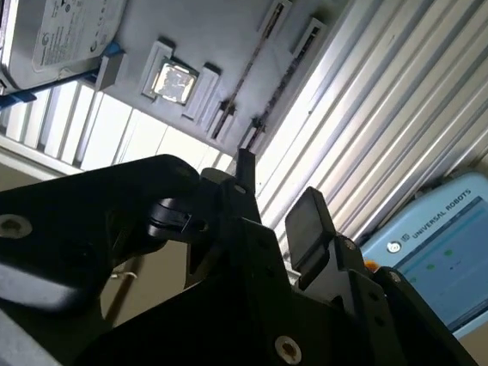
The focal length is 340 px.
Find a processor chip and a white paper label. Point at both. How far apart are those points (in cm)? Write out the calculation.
Processor chip: at (173, 84), depth ~ 32.6 cm
White paper label: at (82, 20), depth ~ 23.9 cm
Difference in the image plane ~ 4.6 cm
Depth difference = 32.6 - 23.9 = 8.7 cm
Straight-line distance = sqrt(difference in the image plane**2 + depth difference**2) = sqrt(4.6**2 + 8.7**2) = 9.8 cm
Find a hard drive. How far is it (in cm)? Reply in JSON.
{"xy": [51, 35], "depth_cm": 21.4}
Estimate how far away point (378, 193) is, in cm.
40.5
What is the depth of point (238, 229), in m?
0.092
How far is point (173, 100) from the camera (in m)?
0.335
